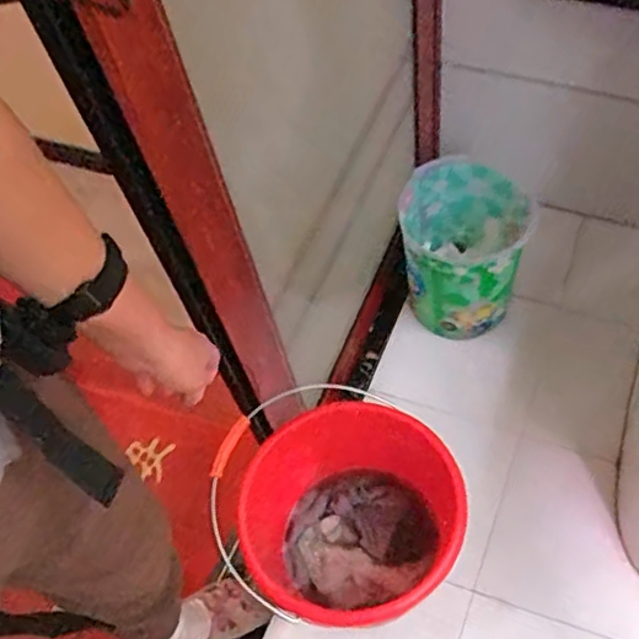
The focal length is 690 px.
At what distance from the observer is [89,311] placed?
0.517 m

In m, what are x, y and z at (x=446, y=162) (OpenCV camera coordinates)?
(0.239, -0.286, 1.291)

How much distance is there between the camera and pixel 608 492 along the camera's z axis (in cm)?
114.9

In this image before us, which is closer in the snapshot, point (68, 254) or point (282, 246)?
point (68, 254)

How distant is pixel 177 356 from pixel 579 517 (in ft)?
2.796

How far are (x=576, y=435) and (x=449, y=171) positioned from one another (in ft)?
1.780

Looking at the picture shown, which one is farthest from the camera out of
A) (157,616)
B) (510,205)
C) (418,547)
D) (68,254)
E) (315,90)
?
(510,205)

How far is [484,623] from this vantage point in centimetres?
106.3

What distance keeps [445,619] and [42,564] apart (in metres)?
0.701

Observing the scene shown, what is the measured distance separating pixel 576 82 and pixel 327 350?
715mm

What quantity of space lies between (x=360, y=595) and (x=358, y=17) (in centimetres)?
82.0

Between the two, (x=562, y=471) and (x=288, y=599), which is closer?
(x=288, y=599)

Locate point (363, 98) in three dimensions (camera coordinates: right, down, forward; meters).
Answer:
(0.071, -0.331, 1.085)

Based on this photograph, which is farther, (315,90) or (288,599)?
(315,90)

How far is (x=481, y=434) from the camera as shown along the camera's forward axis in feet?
4.096

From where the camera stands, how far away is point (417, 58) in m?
1.133

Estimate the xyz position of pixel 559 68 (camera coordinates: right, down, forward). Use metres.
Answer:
(0.472, -0.486, 1.357)

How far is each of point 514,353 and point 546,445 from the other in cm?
20.3

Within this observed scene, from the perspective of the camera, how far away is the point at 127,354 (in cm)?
56.7

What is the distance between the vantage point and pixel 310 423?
1.046 metres

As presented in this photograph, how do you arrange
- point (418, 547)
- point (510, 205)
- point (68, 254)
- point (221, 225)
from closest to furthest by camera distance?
point (68, 254) → point (221, 225) → point (418, 547) → point (510, 205)

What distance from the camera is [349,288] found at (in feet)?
4.328

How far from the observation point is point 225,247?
0.728 meters
